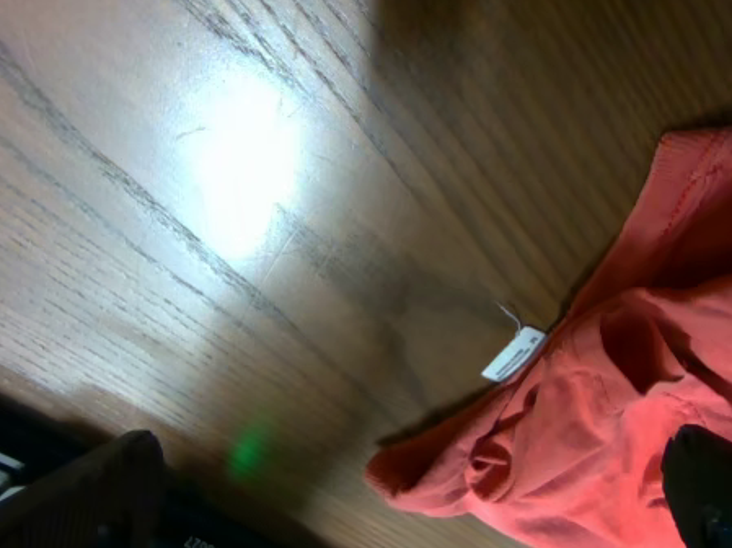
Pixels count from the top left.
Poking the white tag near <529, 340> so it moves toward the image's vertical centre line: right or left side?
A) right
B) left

A

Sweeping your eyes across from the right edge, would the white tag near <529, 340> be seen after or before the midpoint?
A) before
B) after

A

